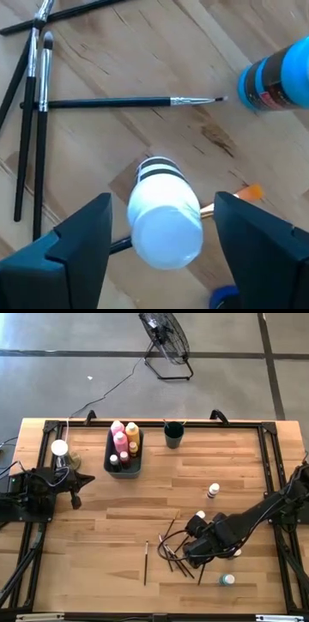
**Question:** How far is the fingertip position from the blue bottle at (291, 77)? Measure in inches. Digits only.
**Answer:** 3

